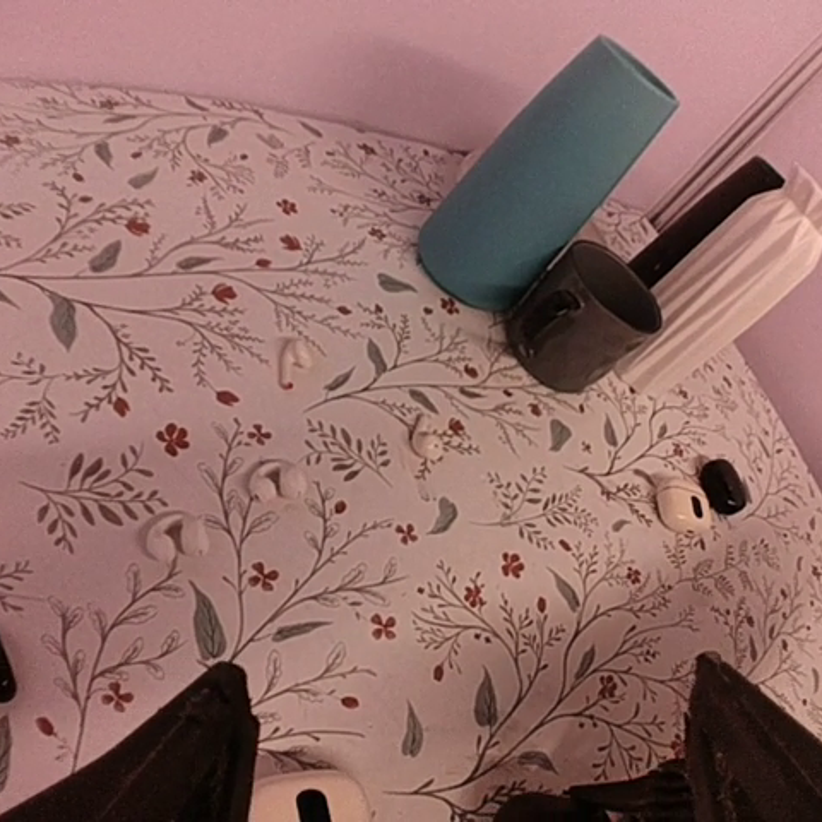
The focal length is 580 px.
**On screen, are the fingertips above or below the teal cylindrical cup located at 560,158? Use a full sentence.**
The fingertips appear below the teal cylindrical cup located at 560,158 in the photo.

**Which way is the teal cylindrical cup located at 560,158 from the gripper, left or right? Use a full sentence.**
For alignment with the teal cylindrical cup located at 560,158, the direction of travel is right.

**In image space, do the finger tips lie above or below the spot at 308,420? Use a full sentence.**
The finger tips appear below the spot at 308,420 in the picture.

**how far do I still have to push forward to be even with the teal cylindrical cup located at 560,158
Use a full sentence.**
Along where the gripper points, the separation between its tips and the teal cylindrical cup located at 560,158 is 0.320 metres.

